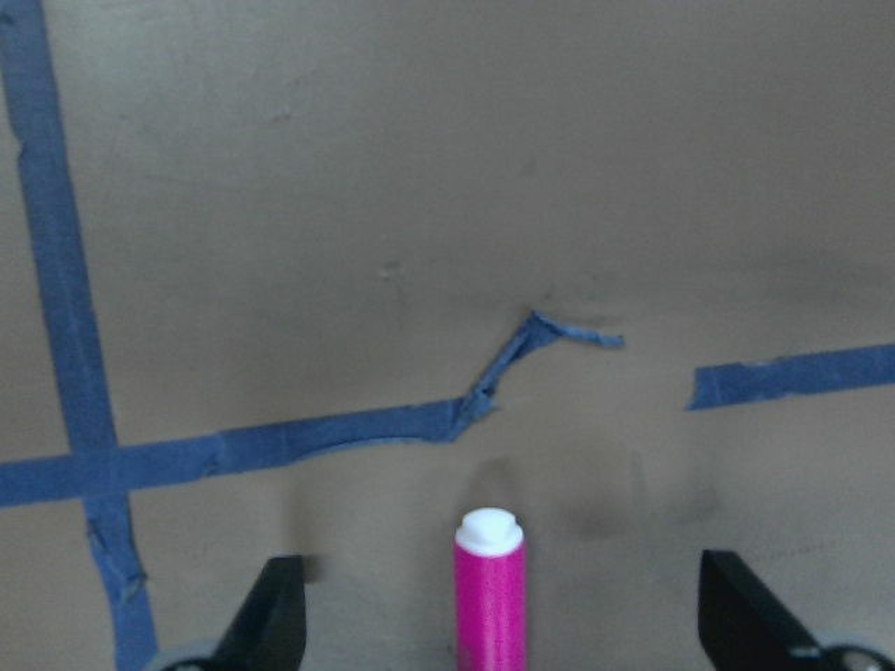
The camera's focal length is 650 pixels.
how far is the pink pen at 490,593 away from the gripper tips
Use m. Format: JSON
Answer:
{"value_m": 0.017}
